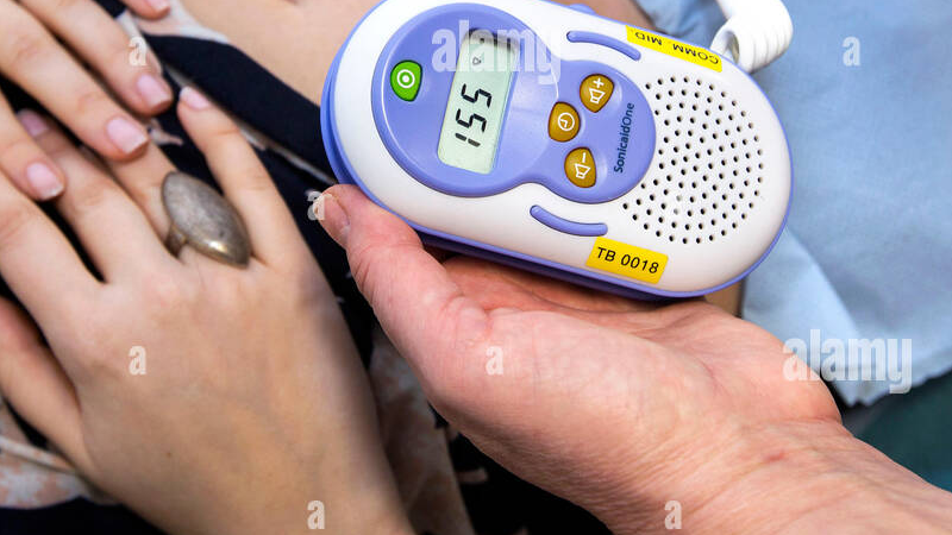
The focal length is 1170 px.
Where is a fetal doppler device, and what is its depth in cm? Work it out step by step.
Position in the image: (571, 100)
Edges: (343, 44), (789, 161)
Apparent span = √((789 - 343)² + (161 - 44)²) = 461 px
Real span ≈ 12.9 cm
Depth = focal length · real span / apparent span = 1170 · 12.9 / 461 = 32.7 cm
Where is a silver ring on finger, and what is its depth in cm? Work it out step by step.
Position in the image: (202, 220)
Edges: (164, 176), (244, 263)
Apparent span = √((244 - 164)² + (263 - 176)²) = 118 px
Real span ≈ 3.7 cm
Depth = focal length · real span / apparent span = 1170 · 3.7 / 118 = 36.7 cm
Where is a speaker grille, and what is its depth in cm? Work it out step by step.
Position in the image: (697, 163)
Edges: (690, 243), (703, 80)
Apparent span = √((703 - 690)² + (243 - 80)²) = 164 px
Real span ≈ 4.6 cm
Depth = focal length · real span / apparent span = 1170 · 4.6 / 164 = 32.8 cm
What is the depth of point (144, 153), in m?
0.39
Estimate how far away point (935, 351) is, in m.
0.43
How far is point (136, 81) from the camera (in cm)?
38.7
